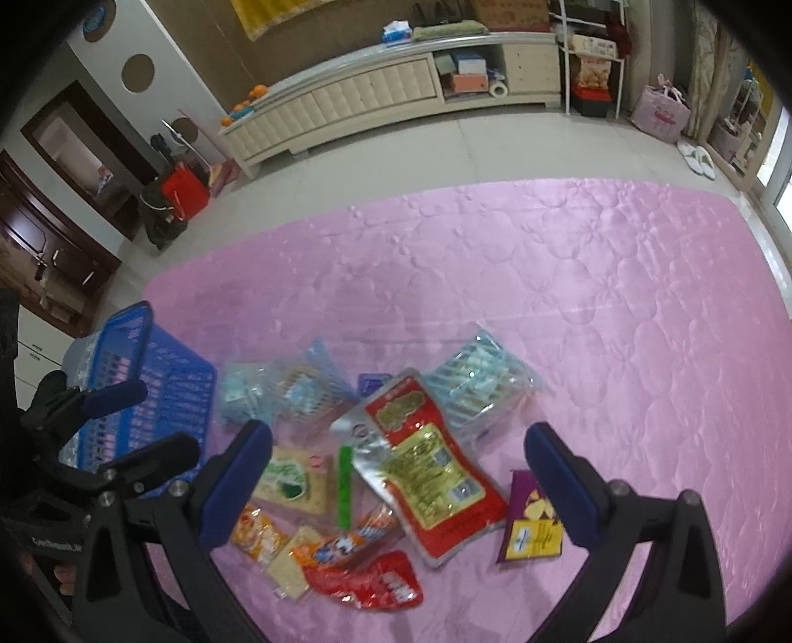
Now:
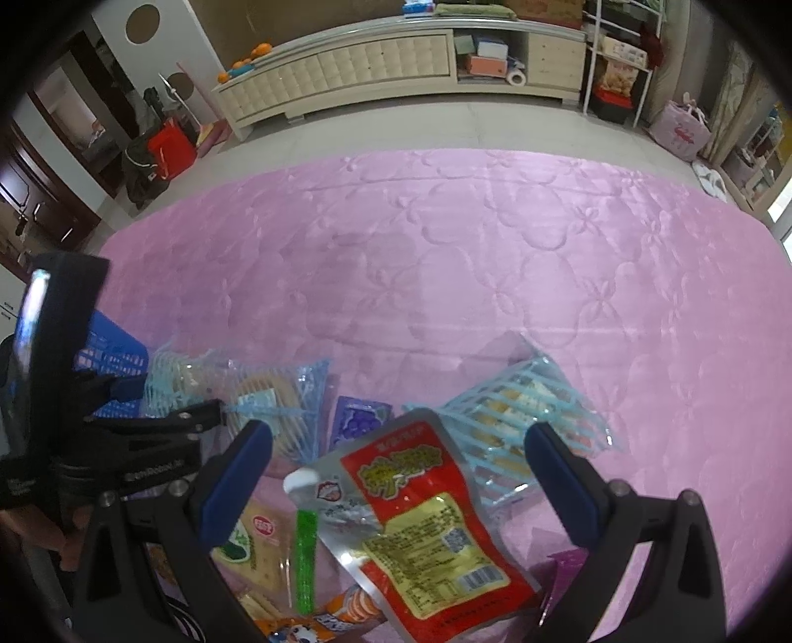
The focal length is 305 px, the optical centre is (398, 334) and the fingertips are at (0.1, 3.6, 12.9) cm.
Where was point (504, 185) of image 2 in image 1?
[469, 216]
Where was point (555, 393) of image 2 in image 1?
[492, 354]
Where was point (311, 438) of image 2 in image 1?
[343, 401]
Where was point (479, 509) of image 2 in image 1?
[452, 432]
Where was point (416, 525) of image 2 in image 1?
[413, 446]
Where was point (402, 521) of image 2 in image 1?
[405, 445]
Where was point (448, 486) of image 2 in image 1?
[432, 418]
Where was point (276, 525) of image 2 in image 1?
[325, 459]
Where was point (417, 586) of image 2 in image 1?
[421, 500]
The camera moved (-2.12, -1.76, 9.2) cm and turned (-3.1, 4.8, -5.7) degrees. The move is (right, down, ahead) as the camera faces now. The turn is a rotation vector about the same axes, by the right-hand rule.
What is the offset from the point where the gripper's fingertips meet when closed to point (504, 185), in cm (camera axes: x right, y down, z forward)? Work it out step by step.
Match in image 1: (469, 216)
Lens distortion: too large to triangulate
Estimated depth ≈ 21.3 cm
Right of the camera ≈ 8.6 cm
Down from the camera ≈ -12.1 cm
From the fingertips = (right, down, depth) − fingertips = (8.6, -12.1, 21.3) − (0.1, 3.6, 12.9) = (8.5, -15.7, 8.4) cm
Between the fingers? no
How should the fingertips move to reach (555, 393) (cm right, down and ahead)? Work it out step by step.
Match in image 1: (492, 354)
Lens distortion: too large to triangulate
Estimated depth ≈ 12.8 cm
Right of the camera ≈ 7.4 cm
Down from the camera ≈ 2.8 cm
From the fingertips = (right, down, depth) − fingertips = (7.4, 2.8, 12.8) − (0.1, 3.6, 12.9) = (7.3, -0.8, -0.1) cm
Between the fingers? no
